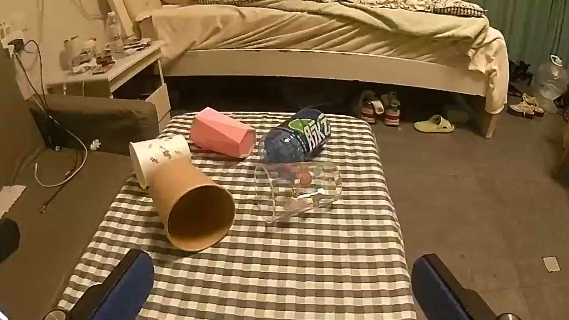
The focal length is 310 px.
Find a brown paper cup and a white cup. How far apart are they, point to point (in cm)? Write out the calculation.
Brown paper cup: pixel (196, 208), depth ≈ 39.9 cm
White cup: pixel (148, 154), depth ≈ 41.1 cm
Difference in the image plane ≈ 10.5 cm
Depth difference = 41.1 - 39.9 = 1.2 cm
Straight-line distance = √(difference in the image plane² + depth difference²) = √(10.5² + 1.2²) = 10.6 cm
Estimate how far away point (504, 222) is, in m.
1.022
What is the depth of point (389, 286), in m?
0.312
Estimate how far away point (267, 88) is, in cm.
186.6
